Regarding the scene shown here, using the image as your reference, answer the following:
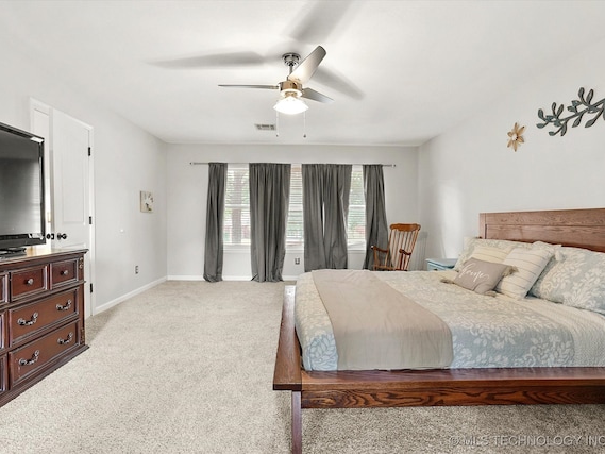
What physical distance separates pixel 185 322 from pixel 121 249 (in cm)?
159

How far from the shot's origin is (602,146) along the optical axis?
228 centimetres

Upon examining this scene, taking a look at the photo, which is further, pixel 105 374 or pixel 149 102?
pixel 149 102

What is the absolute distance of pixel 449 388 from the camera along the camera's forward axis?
4.85 feet

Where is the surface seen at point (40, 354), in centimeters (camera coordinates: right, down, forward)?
(-178, 87, 214)

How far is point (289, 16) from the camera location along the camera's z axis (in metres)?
2.07

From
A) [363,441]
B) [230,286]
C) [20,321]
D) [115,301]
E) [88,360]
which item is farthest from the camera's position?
[230,286]

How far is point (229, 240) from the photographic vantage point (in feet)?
18.5

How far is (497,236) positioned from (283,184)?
335 centimetres

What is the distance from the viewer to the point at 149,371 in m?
2.25

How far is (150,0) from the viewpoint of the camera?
6.31ft

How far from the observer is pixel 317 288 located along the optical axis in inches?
94.7

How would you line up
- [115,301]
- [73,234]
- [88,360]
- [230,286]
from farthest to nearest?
[230,286] > [115,301] > [73,234] > [88,360]

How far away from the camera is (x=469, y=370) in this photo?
1547mm

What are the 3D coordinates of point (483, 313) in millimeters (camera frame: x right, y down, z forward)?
(1010, 481, 1752)

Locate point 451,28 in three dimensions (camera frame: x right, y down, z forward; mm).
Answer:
(1039, -1388, 2189)

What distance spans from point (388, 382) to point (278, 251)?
13.6 feet

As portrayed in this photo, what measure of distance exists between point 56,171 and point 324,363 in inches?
122

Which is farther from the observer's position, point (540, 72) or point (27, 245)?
point (540, 72)

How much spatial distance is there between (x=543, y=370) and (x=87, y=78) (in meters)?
4.13

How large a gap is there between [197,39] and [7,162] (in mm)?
1547

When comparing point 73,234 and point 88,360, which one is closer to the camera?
point 88,360

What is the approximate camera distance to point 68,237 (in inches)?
124
